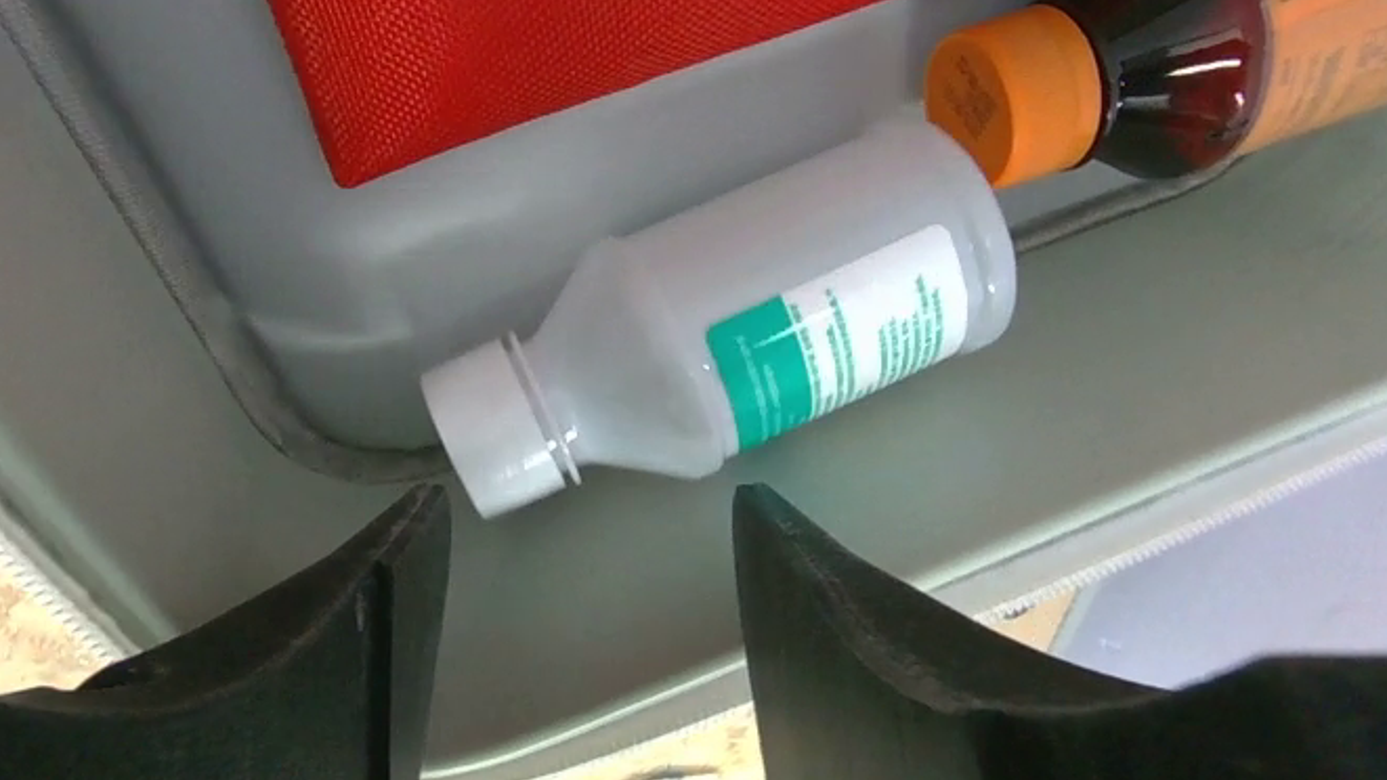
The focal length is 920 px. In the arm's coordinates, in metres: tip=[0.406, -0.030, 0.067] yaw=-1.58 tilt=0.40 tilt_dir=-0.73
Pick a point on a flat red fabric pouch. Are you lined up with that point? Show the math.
Flat red fabric pouch: at (638, 13)
Where the gripper would land: (575, 461)
Gap right in the picture ≈ 0.015 m
Gap up in the picture ≈ 0.068 m
Picture right, in the arm's axes = (cos(yaw), sin(yaw)) = (cos(-1.58), sin(-1.58)) = (-0.009, -1.000)
Picture up, in the arm's axes = (-sin(yaw), cos(yaw)) = (1.000, -0.009)
Move = gap right * picture right + gap up * picture up = 0.015 * (-0.009, -1.000) + 0.068 * (1.000, -0.009) = (0.068, -0.016) m
Goal = tip + move = (0.406, -0.030) + (0.068, -0.016) = (0.474, -0.046) m
Distance to move = sqrt(0.068^2 + (-0.016)^2) = 0.070 m
Lined up (within 0.02 m)? 0.070 >= 0.02, so no
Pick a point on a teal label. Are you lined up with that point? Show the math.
Teal label: at (764, 336)
Where the gripper would land: (575, 461)
Gap right in the picture ≈ 0.031 m
Gap up in the picture ≈ 0.022 m
Picture right, in the arm's axes = (cos(yaw), sin(yaw)) = (cos(-1.58), sin(-1.58)) = (-0.009, -1.000)
Picture up, in the arm's axes = (-sin(yaw), cos(yaw)) = (1.000, -0.009)
Move = gap right * picture right + gap up * picture up = 0.031 * (-0.009, -1.000) + 0.022 * (1.000, -0.009) = (0.022, -0.031) m
Goal = tip + move = (0.406, -0.030) + (0.022, -0.031) = (0.428, -0.061) m
Distance to move = sqrt(0.022^2 + (-0.031)^2) = 0.038 m
Lined up (within 0.02 m)? 0.038 >= 0.02, so no
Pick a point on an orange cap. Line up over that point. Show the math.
Orange cap: at (1020, 97)
Where the gripper would land: (575, 461)
Gap right in the picture ≈ 0.077 m
Gap up in the picture ≈ 0.055 m
Picture right, in the arm's axes = (cos(yaw), sin(yaw)) = (cos(-1.58), sin(-1.58)) = (-0.009, -1.000)
Picture up, in the arm's axes = (-sin(yaw), cos(yaw)) = (1.000, -0.009)
Move = gap right * picture right + gap up * picture up = 0.077 * (-0.009, -1.000) + 0.055 * (1.000, -0.009) = (0.054, -0.077) m
Goal = tip + move = (0.406, -0.030) + (0.054, -0.077) = (0.460, -0.107) m
Distance to move = sqrt(0.054^2 + (-0.077)^2) = 0.094 m
Lined up to begin with (within 0.02 m)? 0.094 >= 0.02, so no
